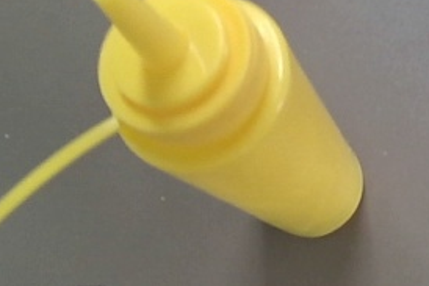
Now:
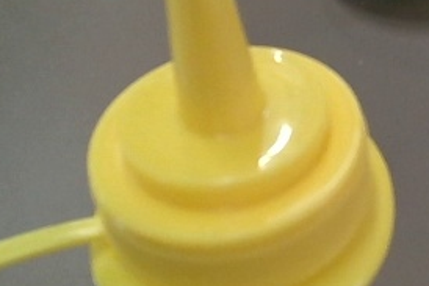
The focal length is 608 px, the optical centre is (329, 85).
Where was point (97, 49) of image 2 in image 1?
out of view
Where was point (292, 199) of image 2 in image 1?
moved
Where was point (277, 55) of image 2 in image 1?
moved
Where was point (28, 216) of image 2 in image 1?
out of view
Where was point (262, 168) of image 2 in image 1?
moved
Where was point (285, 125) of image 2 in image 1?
moved
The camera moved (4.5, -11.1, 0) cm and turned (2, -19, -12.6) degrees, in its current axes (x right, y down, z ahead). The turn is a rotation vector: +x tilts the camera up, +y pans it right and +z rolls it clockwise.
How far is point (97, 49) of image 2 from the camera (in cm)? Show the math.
Match in image 1: out of view, so can't triangulate
Depth ≈ 48.3 cm
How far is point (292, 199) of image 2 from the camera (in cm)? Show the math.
Match in image 1: it moved, so can't triangulate
Depth ≈ 8.4 cm
